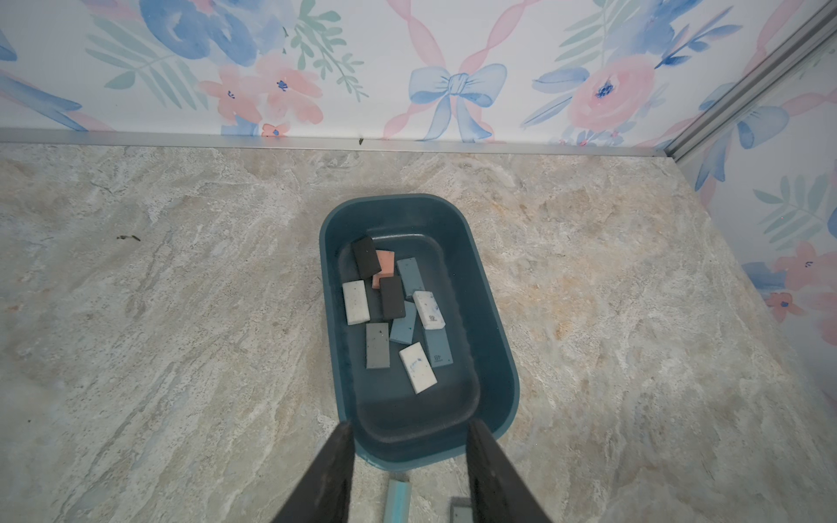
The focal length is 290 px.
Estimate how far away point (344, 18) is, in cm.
33.3
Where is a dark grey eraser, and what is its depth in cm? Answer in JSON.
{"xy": [364, 246], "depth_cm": 35.2}
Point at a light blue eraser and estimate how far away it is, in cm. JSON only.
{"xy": [405, 324], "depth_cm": 32.7}
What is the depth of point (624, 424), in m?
0.34
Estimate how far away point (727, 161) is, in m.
0.54
